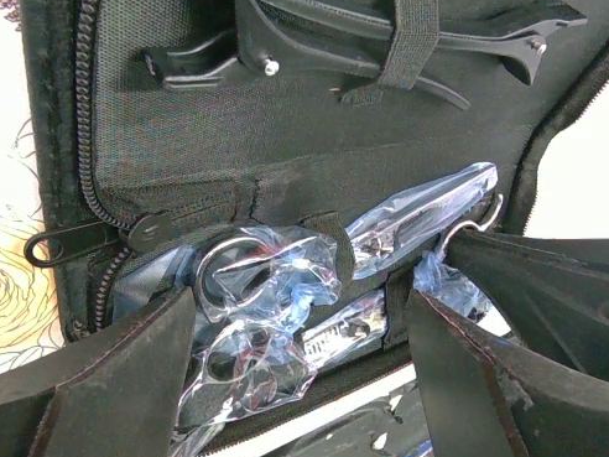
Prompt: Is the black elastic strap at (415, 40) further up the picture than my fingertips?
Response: Yes.

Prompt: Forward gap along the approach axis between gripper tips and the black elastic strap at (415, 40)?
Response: 1.3 in.

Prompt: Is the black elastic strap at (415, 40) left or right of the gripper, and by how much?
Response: 1.1 in to the right.

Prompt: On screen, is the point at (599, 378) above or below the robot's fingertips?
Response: Below.

